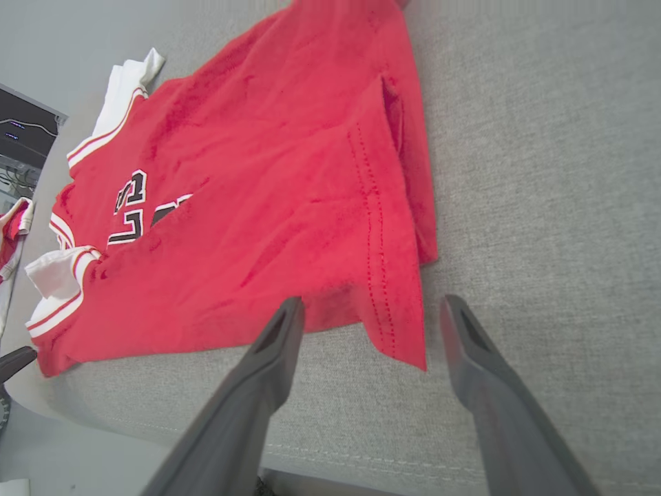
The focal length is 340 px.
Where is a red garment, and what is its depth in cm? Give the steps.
Position in the image: (244, 202)
Edge pixels: (228, 44), (233, 345)
Size in pixels = √((233 - 228)² + (345 - 44)²) = 301 px
Real size ≈ 18.1 cm
Depth = focal length · real size / size in pixels = 340 · 18.1 / 301 = 20.4 cm
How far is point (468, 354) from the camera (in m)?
0.08
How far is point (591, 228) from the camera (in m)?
0.11
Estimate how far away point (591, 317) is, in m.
0.10
